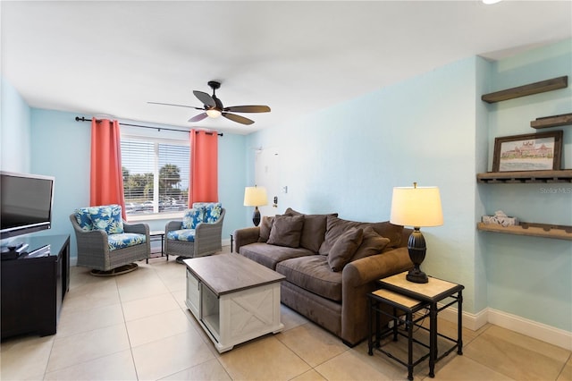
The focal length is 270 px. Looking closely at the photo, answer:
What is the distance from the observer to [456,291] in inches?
78.8

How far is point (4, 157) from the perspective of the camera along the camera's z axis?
118 inches

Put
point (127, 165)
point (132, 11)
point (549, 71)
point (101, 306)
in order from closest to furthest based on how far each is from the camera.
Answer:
point (132, 11) < point (549, 71) < point (101, 306) < point (127, 165)

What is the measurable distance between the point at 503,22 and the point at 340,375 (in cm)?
276

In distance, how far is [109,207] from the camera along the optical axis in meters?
4.22

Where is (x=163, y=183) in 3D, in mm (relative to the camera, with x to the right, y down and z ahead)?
(-2418, -132, 5324)

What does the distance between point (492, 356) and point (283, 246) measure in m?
2.26

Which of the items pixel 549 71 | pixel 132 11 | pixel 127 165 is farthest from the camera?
pixel 127 165

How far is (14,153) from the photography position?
3328 mm

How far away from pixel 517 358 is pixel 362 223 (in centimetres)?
165

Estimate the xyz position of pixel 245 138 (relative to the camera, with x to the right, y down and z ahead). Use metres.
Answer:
(-0.92, -1.18, 6.13)

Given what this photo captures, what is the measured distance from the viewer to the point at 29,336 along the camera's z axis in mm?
2293

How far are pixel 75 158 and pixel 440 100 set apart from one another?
5305 mm

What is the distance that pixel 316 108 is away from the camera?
4.10 meters

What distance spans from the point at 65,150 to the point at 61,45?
2743 millimetres

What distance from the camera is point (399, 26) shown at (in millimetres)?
2004

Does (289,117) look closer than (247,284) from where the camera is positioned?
No

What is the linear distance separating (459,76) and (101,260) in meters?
4.79

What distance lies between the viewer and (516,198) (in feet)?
7.99

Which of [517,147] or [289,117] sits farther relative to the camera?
[289,117]

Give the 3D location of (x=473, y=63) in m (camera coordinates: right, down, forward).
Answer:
(1.70, -1.15, 2.45)

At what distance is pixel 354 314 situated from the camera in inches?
84.7

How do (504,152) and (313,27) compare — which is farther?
(504,152)
